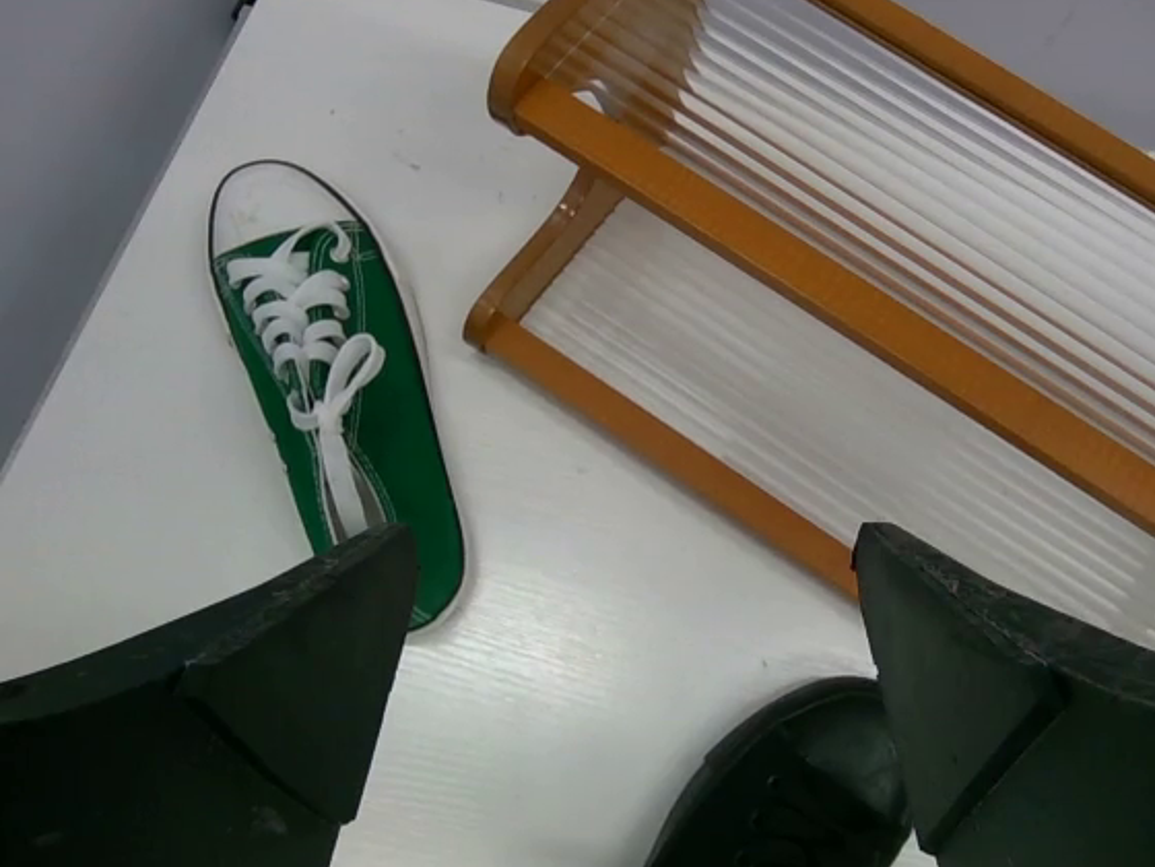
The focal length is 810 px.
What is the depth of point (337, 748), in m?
0.115
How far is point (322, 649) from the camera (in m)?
0.111
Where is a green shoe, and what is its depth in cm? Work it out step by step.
Position in the image: (318, 314)
Edges: (266, 421), (423, 360)
Size in pixels = √((423 − 266)² + (421 − 360)²) = 168 px
Physical size ≈ 8.0 cm
Depth = focal length × physical size / size in pixels = 810 × 8.0 / 168 = 38.6 cm
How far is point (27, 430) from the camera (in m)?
0.399
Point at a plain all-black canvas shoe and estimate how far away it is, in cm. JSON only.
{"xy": [780, 837], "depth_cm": 33.2}
